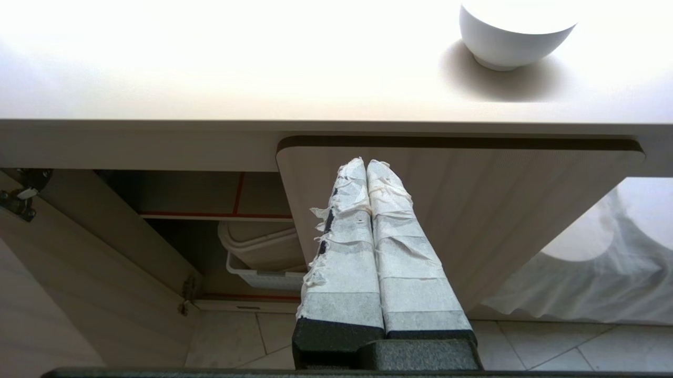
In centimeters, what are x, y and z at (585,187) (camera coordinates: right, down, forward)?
(30.3, -0.6, 41.2)

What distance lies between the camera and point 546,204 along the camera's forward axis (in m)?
0.45

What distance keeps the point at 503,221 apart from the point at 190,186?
2.188 ft

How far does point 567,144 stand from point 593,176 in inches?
2.98

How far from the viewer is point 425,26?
42.6 cm

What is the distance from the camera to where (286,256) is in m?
0.91

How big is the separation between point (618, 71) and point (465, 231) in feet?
0.89

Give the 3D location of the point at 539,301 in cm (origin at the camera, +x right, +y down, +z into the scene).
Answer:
(49.6, 26.7, 83.0)

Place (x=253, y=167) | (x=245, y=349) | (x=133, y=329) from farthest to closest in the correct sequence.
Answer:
(x=245, y=349), (x=133, y=329), (x=253, y=167)

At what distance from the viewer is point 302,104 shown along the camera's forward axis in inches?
13.68

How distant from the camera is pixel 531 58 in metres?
0.33

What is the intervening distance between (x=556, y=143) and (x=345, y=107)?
22.4 cm

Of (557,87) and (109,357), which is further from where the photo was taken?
(109,357)

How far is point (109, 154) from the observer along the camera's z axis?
16.25 inches

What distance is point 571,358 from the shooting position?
101.9 cm

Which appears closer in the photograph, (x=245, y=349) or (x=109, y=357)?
(x=109, y=357)

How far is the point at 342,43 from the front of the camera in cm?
40.8

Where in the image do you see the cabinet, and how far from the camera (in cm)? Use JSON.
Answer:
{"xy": [472, 210], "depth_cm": 46.5}
